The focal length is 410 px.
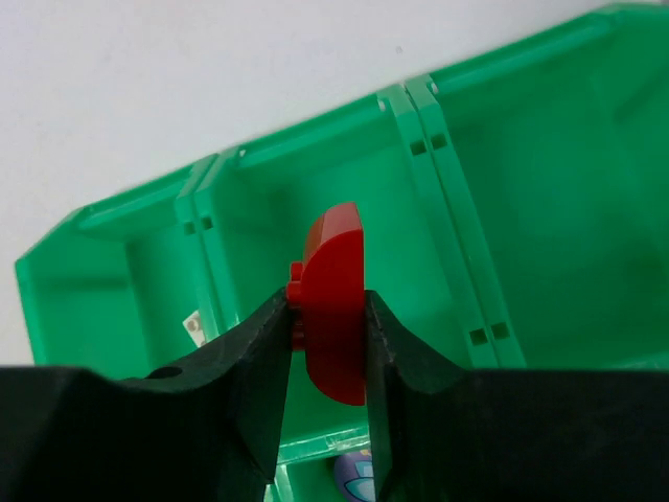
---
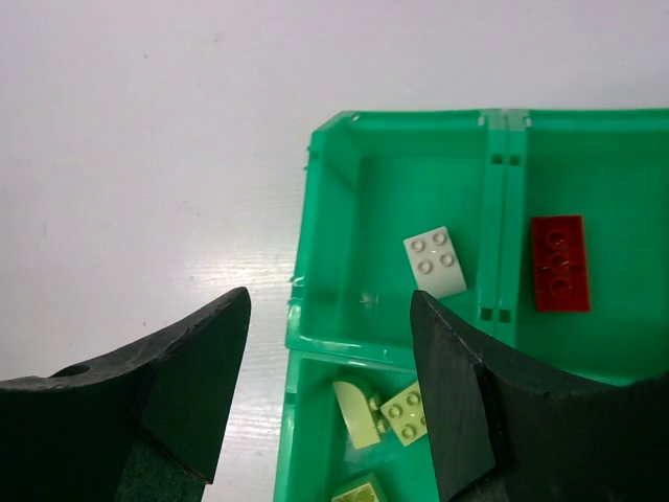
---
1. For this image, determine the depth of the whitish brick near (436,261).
29 centimeters
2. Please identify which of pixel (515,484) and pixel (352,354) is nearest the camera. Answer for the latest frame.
pixel (515,484)
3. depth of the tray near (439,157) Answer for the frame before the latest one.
18 centimeters
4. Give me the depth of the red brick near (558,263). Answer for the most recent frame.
27 centimeters
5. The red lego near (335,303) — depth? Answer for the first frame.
13 centimeters
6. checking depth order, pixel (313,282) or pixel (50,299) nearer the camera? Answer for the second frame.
pixel (313,282)
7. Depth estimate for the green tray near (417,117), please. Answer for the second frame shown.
29 centimeters
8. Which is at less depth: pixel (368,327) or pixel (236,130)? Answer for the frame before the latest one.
pixel (368,327)
